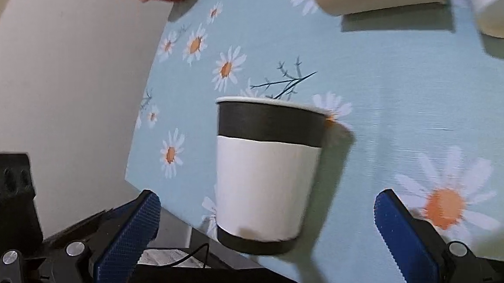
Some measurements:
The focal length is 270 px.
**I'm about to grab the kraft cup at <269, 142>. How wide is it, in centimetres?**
6.0 centimetres, roughly.

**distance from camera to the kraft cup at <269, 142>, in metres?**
I'd say 0.144 metres.

